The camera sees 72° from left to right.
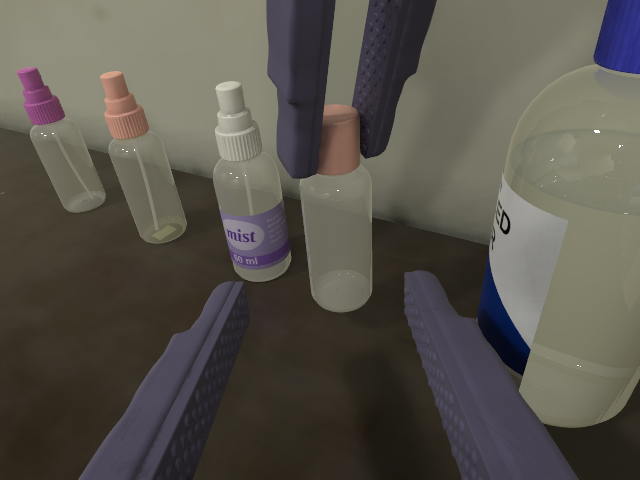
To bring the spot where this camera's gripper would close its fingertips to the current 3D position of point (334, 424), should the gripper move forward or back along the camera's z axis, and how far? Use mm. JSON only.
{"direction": "forward", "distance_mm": 24}

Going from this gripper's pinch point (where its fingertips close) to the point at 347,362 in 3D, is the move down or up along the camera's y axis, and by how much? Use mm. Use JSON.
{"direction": "down", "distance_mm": 39}

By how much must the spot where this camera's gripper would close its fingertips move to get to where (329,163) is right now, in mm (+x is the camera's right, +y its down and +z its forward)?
(2, -52, 9)

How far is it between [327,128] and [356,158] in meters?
0.02

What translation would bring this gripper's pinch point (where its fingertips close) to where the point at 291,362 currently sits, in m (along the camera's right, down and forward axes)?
(-0.016, 0.040, 0.053)

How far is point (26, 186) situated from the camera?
0.41m

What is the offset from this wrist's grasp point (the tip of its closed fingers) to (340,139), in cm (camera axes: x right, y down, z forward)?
(0.6, -6.0, 0.3)

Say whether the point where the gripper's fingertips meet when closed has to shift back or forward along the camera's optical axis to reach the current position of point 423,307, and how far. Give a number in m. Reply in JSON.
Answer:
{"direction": "back", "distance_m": 0.032}

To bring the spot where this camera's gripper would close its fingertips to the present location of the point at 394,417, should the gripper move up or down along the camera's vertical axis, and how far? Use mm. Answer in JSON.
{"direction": "down", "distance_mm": 56}

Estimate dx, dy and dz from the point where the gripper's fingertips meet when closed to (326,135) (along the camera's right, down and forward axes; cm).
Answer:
(0.0, -6.1, 0.2)

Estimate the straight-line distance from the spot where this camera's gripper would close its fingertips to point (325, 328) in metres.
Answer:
0.07

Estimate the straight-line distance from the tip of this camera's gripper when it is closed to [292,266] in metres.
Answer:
0.12

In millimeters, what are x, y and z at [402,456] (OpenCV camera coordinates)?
(33, 87, 177)

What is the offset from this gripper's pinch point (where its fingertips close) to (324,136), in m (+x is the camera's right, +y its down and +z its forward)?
(0.000, -0.061, 0.003)

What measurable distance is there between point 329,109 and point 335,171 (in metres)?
0.03

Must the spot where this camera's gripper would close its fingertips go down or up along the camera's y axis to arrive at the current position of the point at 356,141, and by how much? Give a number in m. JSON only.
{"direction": "up", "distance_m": 0.061}

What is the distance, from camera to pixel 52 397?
21.4 centimetres

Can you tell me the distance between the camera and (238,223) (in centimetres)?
24.6

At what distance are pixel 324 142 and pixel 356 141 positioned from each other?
0.01 meters

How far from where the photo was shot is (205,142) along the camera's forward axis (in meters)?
0.39
